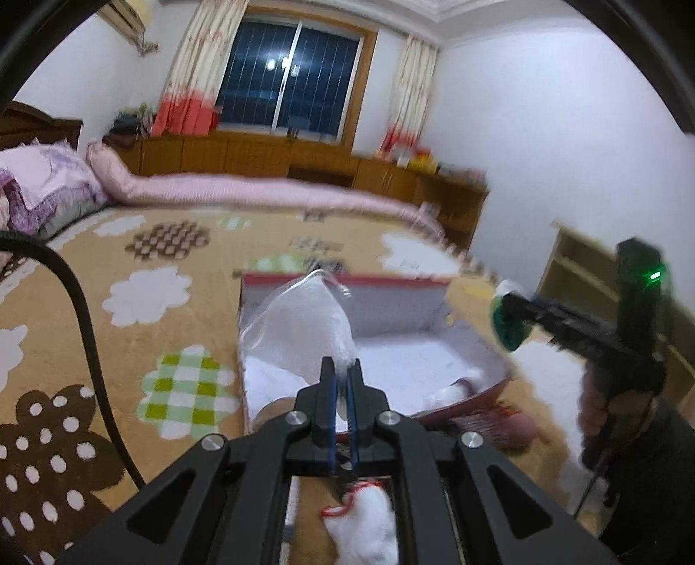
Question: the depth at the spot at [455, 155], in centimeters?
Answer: 200.1cm

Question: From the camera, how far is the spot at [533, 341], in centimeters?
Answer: 41.7cm

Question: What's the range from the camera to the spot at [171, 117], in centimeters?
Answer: 154.3cm

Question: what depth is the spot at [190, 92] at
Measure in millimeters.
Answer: 1474mm

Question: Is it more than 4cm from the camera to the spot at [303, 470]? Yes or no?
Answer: Yes

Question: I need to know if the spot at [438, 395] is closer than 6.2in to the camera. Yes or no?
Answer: No

